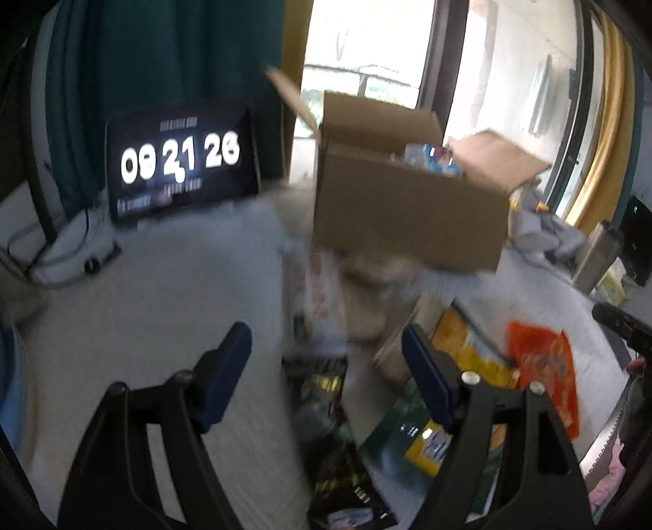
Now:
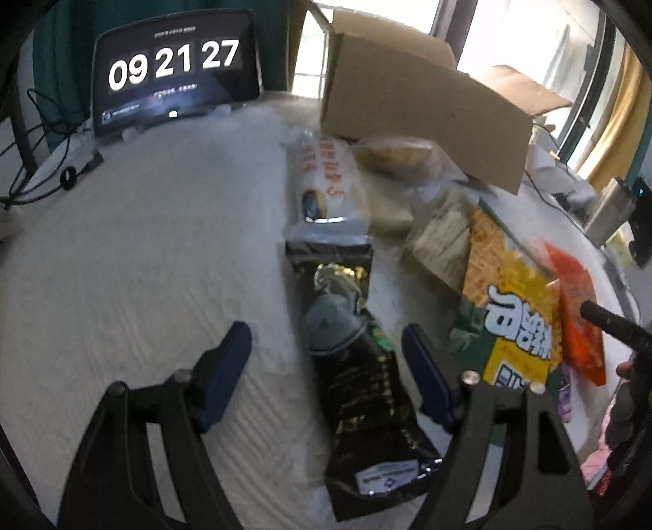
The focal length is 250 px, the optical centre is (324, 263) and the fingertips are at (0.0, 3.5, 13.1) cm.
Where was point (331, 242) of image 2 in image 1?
[316, 355]
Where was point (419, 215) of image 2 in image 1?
[391, 323]
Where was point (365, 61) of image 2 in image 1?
[347, 176]
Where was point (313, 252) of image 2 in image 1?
[302, 366]
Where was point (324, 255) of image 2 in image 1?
[310, 367]
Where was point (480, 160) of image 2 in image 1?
[458, 251]
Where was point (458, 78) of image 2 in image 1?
[437, 179]
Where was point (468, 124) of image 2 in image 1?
[446, 222]
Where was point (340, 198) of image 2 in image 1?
[323, 319]
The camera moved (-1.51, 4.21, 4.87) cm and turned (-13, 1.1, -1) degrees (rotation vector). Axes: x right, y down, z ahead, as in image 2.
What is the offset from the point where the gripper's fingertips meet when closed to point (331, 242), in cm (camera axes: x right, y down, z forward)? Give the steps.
Match in image 1: (316, 355)
Lens distortion: too large to triangulate
Depth by eye ≈ 15.0 cm
Right of the camera = (x - centre x) · depth / focal length = (331 - 324) · 15.0 / 250 = 0.4 cm
Down from the camera = (y - centre y) · depth / focal length = (242 - 263) · 15.0 / 250 = -1.3 cm
Offset = (right, down, depth) - fingertips = (0.4, -1.3, 15.0) - (0.0, 3.5, 13.1) = (0.4, -4.8, 1.9) cm
Would closing now pinch that exact spot? no
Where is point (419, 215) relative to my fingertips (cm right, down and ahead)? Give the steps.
Match in image 1: (391, 323)
Lens distortion: too large to triangulate
Depth by eye ≈ 18.3 cm
Right of the camera ≈ 7.4 cm
Down from the camera ≈ -3.7 cm
Offset = (right, down, depth) - fingertips = (7.4, -3.7, 18.3) - (0.0, 3.5, 13.1) = (7.4, -7.2, 5.2) cm
Would closing now pinch that exact spot? no
